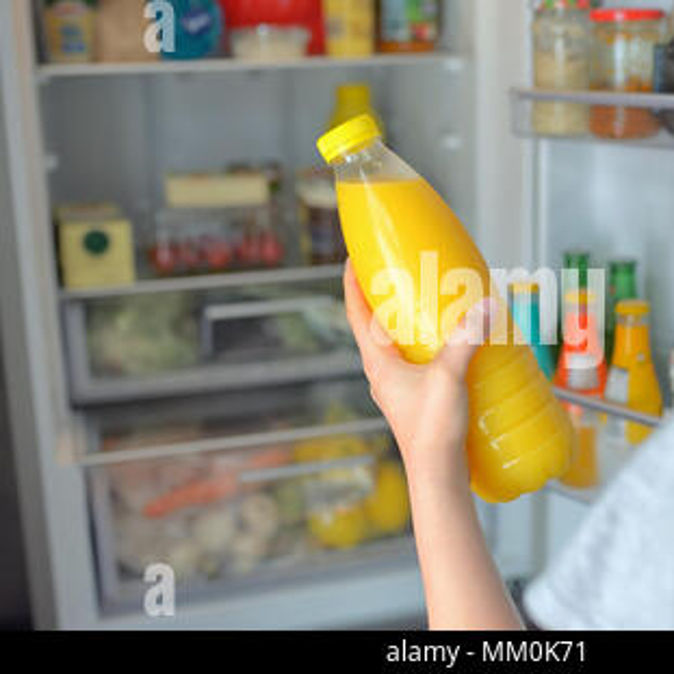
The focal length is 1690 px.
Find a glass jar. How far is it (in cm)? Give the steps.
Pixel: (625, 68)
Edge pixels: (620, 139), (627, 9)
Apparent span = √((627 - 620)² + (139 - 9)²) = 130 px
Real span ≈ 11.4 cm
Distance = focal length · real span / apparent span = 1690 · 11.4 / 130 = 148.2 cm
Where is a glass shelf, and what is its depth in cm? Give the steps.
Pixel: (237, 66)
Edge pixels: (37, 70), (462, 61)
Apparent span = √((462 - 37)² + (70 - 61)²) = 425 px
Real span ≈ 41.8 cm
Distance = focal length · real span / apparent span = 1690 · 41.8 / 425 = 166.2 cm
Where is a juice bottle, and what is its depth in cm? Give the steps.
Pixel: (436, 300)
Edge pixels: (341, 126), (545, 482)
Apparent span = √((545 - 341)² + (482 - 126)²) = 410 px
Real span ≈ 26.4 cm
Distance = focal length · real span / apparent span = 1690 · 26.4 / 410 = 108.8 cm
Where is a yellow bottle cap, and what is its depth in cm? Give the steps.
Pixel: (347, 137)
Edge pixels: (319, 152), (376, 124)
Apparent span = √((376 - 319)² + (152 - 124)²) = 64 px
Real span ≈ 4.0 cm
Distance = focal length · real span / apparent span = 1690 · 4.0 / 64 = 105.6 cm
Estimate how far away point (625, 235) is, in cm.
166.3
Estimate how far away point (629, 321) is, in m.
1.532
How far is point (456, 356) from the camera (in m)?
0.955
